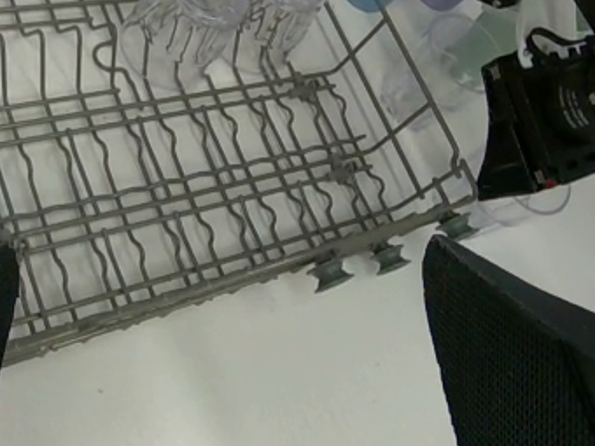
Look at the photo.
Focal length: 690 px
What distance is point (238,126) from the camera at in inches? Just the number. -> 22.7
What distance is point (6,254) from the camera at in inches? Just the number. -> 5.4
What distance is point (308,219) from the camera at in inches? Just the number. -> 22.7
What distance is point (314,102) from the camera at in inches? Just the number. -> 24.5
